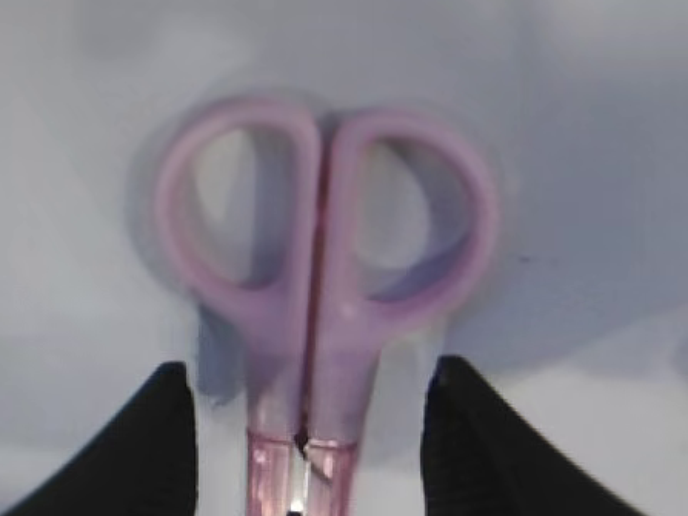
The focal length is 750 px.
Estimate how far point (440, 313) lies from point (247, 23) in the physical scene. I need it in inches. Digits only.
2.2
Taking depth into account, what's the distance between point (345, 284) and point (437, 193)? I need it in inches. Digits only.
0.8
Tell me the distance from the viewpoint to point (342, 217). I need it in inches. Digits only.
4.7
